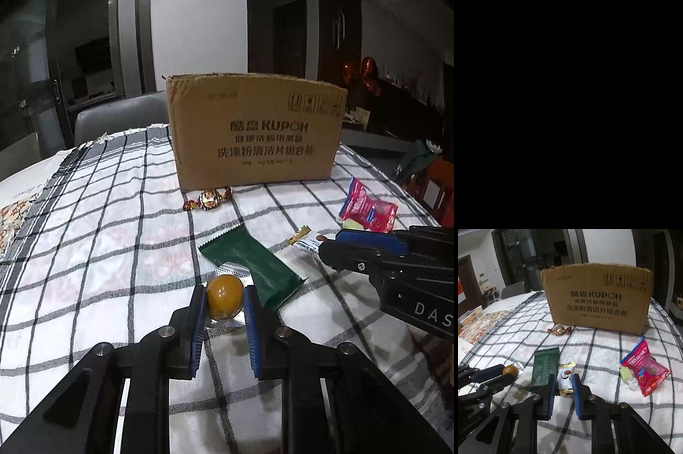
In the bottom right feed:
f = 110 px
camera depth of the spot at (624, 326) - 216 millimeters
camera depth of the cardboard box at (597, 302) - 202 millimeters
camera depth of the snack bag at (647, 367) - 125 millimeters
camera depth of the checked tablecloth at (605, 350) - 200 millimeters
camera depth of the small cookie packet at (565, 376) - 128 millimeters
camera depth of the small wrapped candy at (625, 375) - 144 millimeters
